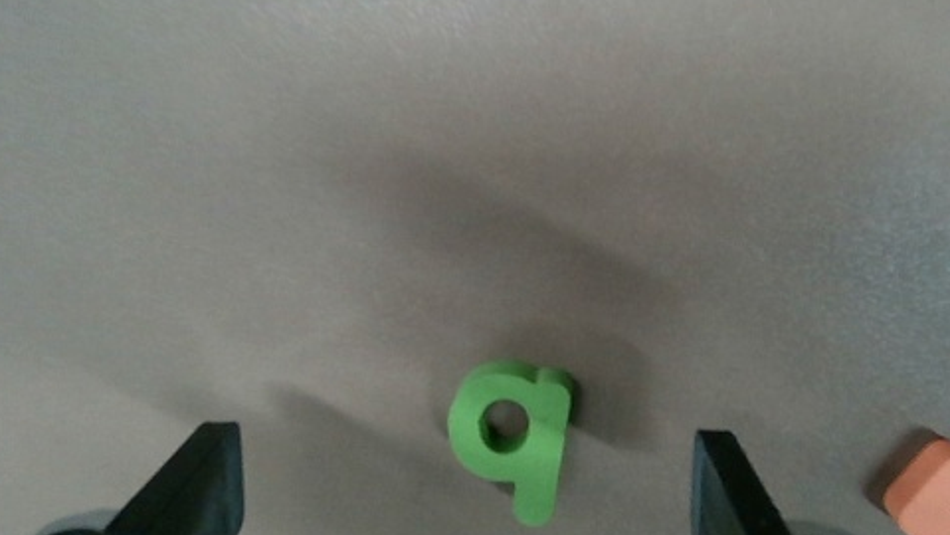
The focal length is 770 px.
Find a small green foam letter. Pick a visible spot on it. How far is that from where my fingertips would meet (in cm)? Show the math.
Where the fingertips would meet: pixel (468, 465), depth: about 16.4 cm
Small green foam letter: pixel (525, 462), depth: about 15.9 cm
Forward = object depth - fingertip depth = 15.9 - 16.4 = -0.5 cm
Right of the fingertips: about 1.2 cm
Down from the fingertips: about -0.2 cm
Total distance = sqrt(forward^2 + right^2 + down^2) = sqrt((-0.5)^2 + 1.2^2 + (-0.2)^2) = 1.3 cm
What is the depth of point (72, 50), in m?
0.158
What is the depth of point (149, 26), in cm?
15.6
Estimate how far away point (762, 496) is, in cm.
12.3
